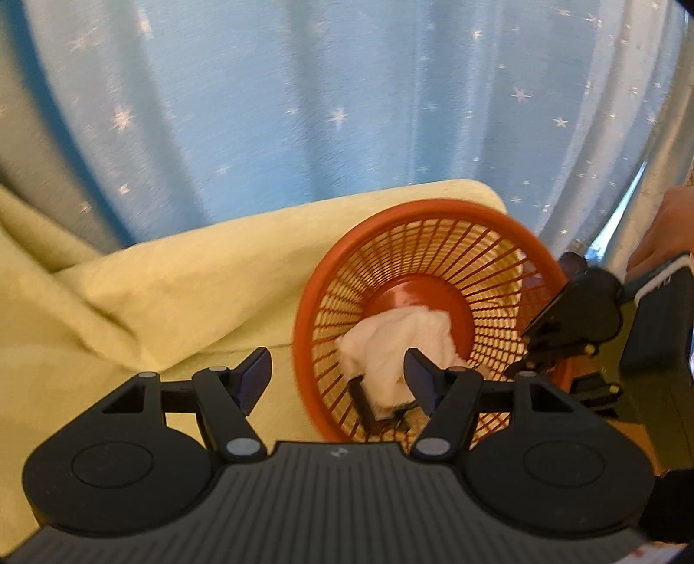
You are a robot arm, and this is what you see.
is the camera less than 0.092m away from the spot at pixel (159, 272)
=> no
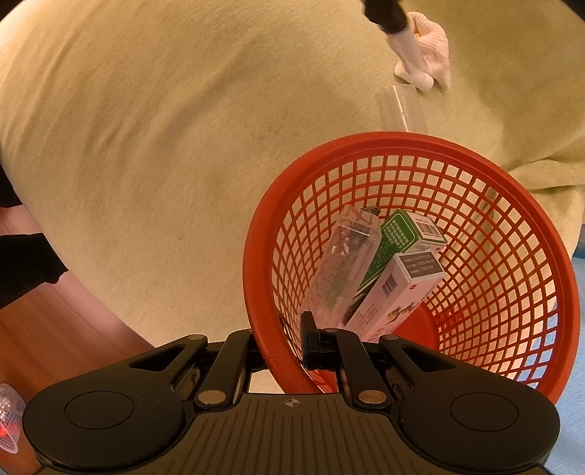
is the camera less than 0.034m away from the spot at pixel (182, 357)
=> no
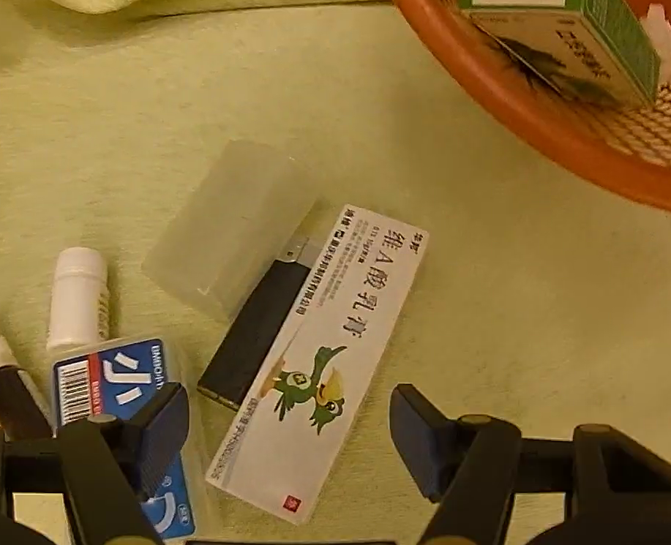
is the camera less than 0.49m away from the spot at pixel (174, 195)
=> yes
